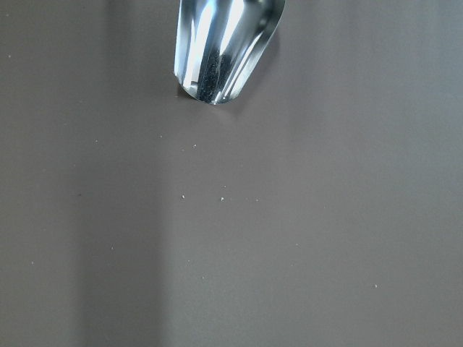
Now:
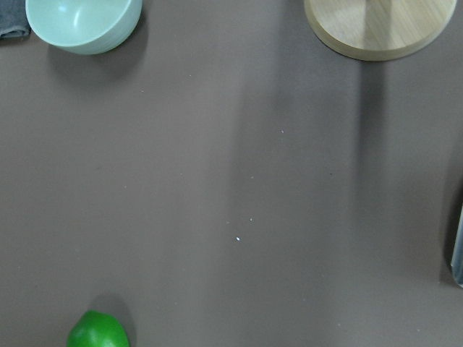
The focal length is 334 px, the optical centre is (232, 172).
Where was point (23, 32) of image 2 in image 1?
out of view
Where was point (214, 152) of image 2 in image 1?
out of view
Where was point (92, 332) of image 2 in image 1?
out of view
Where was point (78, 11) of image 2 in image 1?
out of view
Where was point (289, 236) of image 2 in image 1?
[48, 70]
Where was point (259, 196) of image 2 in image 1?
[15, 35]
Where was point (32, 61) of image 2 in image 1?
out of view
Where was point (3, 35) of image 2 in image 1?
out of view
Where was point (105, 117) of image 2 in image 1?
out of view
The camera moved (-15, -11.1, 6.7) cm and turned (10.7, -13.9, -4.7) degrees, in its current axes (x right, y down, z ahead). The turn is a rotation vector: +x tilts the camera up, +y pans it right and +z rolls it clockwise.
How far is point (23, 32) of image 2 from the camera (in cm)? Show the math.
Same point in image 1: out of view, so can't triangulate
Estimated depth ≈ 43.6 cm
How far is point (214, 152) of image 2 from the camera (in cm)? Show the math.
Same point in image 1: out of view, so can't triangulate
Estimated depth ≈ 35.8 cm
